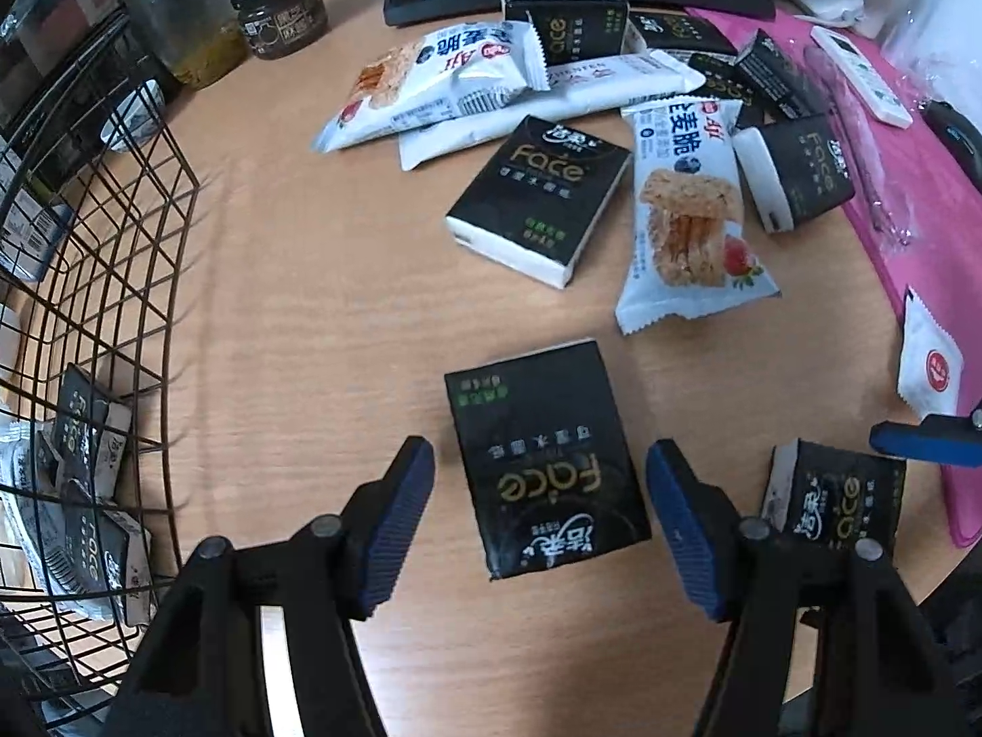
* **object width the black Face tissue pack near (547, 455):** 4.5 centimetres
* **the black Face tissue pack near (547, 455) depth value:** 10.9 centimetres
